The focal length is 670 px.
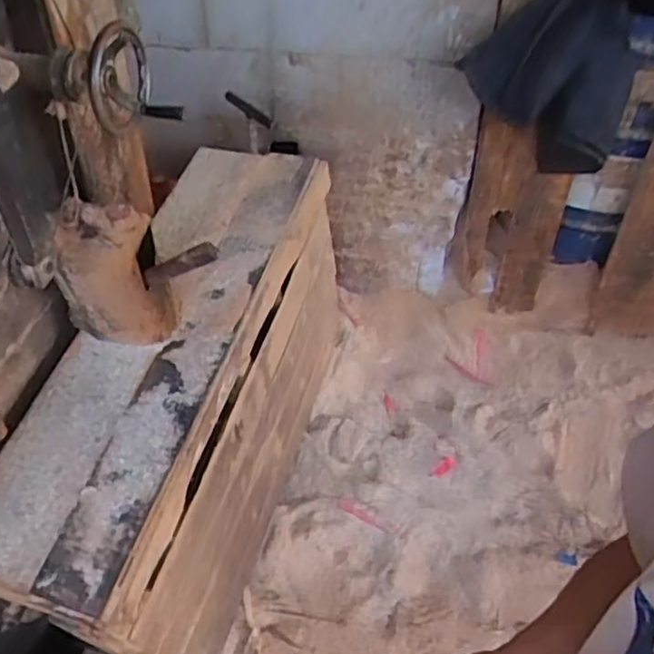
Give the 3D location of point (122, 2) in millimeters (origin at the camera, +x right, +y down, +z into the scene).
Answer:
(-391, -620, 1271)

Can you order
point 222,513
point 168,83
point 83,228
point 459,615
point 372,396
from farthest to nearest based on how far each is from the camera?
1. point 372,396
2. point 168,83
3. point 459,615
4. point 222,513
5. point 83,228

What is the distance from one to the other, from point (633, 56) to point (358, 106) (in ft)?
2.023

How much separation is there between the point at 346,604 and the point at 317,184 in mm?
979

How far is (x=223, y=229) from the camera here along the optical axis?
1.435 metres

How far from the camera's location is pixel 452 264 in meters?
1.958

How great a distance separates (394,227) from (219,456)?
3.068 ft

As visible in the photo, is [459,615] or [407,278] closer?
[459,615]

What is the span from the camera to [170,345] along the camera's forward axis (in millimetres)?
1223

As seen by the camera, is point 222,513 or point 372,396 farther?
point 372,396

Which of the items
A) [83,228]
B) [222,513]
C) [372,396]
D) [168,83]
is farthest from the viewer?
[372,396]

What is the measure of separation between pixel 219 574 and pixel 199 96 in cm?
120.0

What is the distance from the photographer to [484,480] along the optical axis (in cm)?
178.4

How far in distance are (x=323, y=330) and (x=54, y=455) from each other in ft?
2.957

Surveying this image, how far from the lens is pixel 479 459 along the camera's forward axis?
5.981ft

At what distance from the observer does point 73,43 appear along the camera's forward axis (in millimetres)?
1011

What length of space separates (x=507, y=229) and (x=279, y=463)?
2.894 feet

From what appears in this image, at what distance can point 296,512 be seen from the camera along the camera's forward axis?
1.674 m

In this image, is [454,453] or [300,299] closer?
[300,299]

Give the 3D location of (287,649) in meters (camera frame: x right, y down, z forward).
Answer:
(-0.087, 0.713, 1.457)

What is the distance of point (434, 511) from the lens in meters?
1.710

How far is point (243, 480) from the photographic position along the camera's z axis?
4.603ft

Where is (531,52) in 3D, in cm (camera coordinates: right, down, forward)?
(46.8, -63.5, 161.0)
